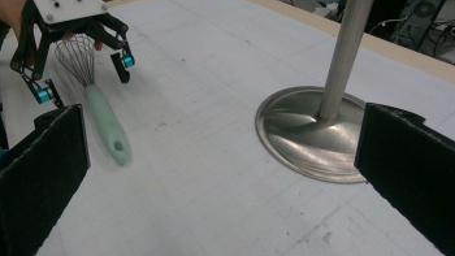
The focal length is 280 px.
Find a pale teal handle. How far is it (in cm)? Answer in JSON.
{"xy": [111, 133], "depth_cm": 30.2}
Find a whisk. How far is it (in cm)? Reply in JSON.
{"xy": [74, 51], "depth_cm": 49.0}
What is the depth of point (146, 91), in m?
0.389
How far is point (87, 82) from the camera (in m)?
0.412
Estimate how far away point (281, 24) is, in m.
0.523
